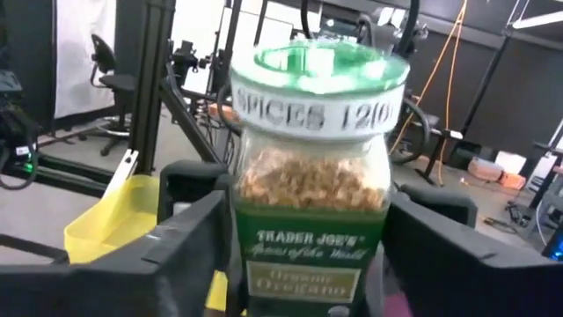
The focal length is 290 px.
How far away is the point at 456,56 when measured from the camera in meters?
4.201

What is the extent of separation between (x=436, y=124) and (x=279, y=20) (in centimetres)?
272.8

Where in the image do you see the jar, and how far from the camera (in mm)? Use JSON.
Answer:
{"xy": [310, 189], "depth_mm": 77}

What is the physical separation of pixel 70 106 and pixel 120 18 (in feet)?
3.502

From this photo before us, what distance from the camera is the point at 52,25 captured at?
2.489 m

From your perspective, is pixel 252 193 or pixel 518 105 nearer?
pixel 252 193

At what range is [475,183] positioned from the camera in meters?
4.495

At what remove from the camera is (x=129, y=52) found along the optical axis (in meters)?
3.189

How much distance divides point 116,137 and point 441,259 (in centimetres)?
332.7

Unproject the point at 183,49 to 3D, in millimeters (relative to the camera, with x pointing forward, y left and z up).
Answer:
(1539, 519, 580)

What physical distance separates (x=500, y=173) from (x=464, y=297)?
582.0 cm

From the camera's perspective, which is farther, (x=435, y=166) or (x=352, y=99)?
(x=435, y=166)

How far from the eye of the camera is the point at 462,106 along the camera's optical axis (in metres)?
4.408

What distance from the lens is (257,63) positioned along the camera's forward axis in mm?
74

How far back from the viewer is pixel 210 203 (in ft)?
0.304

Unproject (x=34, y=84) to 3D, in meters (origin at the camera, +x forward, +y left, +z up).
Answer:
(2.492, 2.152, 0.636)

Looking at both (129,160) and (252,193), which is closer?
(252,193)

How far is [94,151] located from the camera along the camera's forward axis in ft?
8.507
